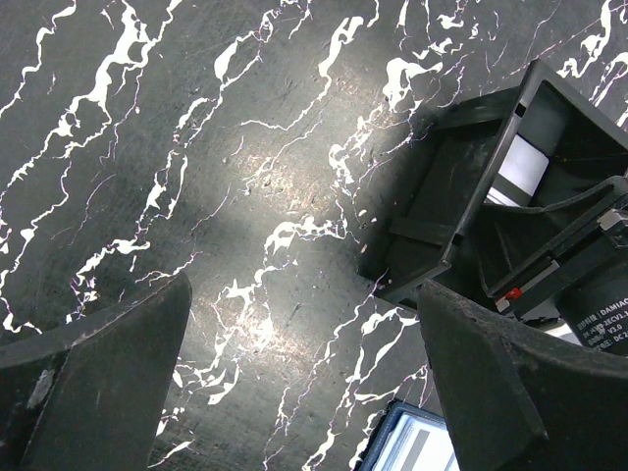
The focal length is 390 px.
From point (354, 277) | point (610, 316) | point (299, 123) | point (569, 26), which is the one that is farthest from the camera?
point (569, 26)

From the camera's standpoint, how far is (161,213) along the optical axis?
25.8 cm

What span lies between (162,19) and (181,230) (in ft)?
0.444

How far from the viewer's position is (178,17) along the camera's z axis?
24.4 centimetres

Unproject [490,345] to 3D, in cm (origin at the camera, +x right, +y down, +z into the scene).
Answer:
(4.3, 2.5, 9.0)

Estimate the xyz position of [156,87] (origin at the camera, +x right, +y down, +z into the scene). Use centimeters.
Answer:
(-9.7, -9.7, 24.6)

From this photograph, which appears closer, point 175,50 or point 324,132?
point 175,50

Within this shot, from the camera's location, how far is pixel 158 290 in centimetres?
12.5

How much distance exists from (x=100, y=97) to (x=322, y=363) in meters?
0.246

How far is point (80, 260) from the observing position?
24.8 cm

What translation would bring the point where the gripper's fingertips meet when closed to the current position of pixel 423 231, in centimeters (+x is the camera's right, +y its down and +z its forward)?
(8.2, -2.4, 11.5)

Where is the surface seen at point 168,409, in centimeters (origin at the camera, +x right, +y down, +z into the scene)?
(-10.1, 12.5, 27.9)

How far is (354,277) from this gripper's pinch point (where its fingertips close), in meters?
0.163

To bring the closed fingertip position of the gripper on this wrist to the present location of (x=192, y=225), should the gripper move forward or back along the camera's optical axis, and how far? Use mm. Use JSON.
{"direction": "forward", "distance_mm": 116}

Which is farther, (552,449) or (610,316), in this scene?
(610,316)

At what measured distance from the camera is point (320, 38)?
272 mm

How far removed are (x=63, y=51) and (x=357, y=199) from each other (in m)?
0.215

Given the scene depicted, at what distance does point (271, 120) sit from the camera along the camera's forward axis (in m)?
0.270

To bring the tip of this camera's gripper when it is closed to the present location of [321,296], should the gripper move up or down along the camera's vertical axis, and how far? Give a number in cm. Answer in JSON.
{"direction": "down", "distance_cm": 2.7}

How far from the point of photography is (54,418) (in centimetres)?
7.1

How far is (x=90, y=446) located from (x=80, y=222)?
0.197 metres

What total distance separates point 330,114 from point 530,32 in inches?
7.69

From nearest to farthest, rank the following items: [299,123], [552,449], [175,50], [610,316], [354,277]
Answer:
[552,449] → [610,316] → [175,50] → [299,123] → [354,277]

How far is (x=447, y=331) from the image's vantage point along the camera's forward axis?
11.8cm

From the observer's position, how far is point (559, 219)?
0.711ft

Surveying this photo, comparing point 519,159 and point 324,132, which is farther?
point 519,159

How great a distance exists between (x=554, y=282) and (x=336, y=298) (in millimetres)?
152
